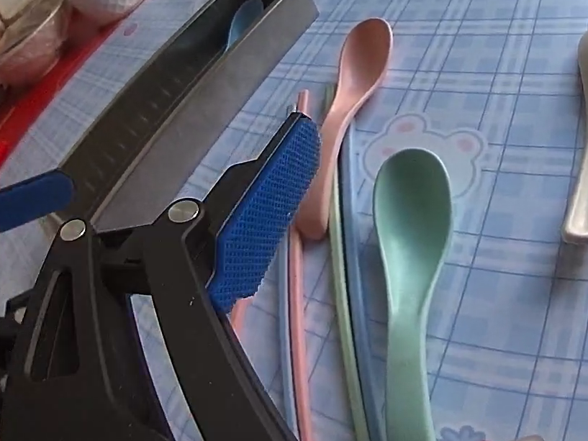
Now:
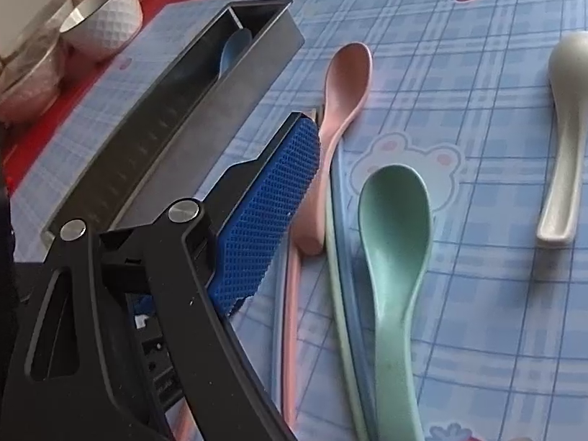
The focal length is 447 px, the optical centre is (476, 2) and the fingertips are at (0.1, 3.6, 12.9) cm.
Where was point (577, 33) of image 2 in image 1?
out of view
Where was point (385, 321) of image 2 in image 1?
[399, 316]
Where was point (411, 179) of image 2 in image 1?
[430, 165]
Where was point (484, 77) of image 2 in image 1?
[509, 61]
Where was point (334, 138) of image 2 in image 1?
[346, 117]
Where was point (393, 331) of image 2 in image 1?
[408, 326]
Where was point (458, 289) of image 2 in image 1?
[477, 283]
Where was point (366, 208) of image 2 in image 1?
[382, 194]
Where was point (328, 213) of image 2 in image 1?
[335, 196]
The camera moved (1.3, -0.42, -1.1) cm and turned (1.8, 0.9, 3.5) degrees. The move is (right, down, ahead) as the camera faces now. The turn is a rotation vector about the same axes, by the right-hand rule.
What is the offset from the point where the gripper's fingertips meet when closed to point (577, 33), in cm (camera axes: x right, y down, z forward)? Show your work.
Match in image 1: out of view, so can't triangulate
Depth ≈ 25.9 cm
Right of the camera = (x - centre x) · depth / focal length = (577 - 476) · 25.9 / 447 = 5.9 cm
Down from the camera = (y - centre y) · depth / focal length = (33 - 2) · 25.9 / 447 = 1.8 cm
Offset = (right, down, depth) - fingertips = (5.9, 1.8, 25.9) - (0.1, 3.6, 12.9) = (5.8, -1.8, 13.0) cm
Is that point where the fingertips would close? no
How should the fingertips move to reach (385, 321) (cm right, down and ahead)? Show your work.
Match in image 1: (399, 316)
Lens distortion: too large to triangulate
Depth ≈ 13.9 cm
Right of the camera ≈ -3.6 cm
Down from the camera ≈ 12.5 cm
Offset = (right, down, depth) - fingertips = (-3.6, 12.5, 13.9) - (0.1, 3.6, 12.9) = (-3.7, 8.9, 1.0) cm
Is that point where the fingertips would close? no
